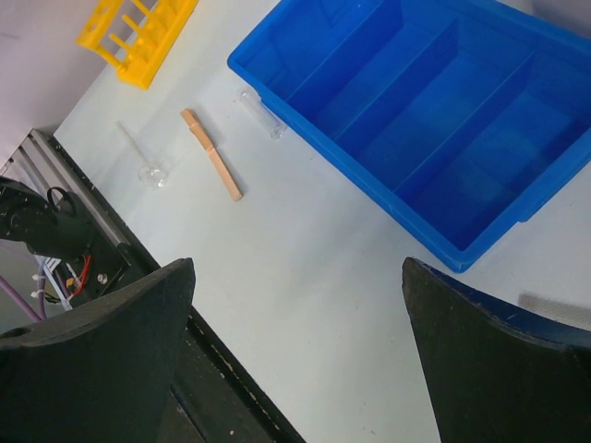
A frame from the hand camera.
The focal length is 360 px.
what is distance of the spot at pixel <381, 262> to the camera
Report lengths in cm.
About 37.5 cm
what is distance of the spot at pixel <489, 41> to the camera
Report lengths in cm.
About 34.2 cm
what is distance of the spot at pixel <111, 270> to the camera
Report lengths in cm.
About 49.9 cm
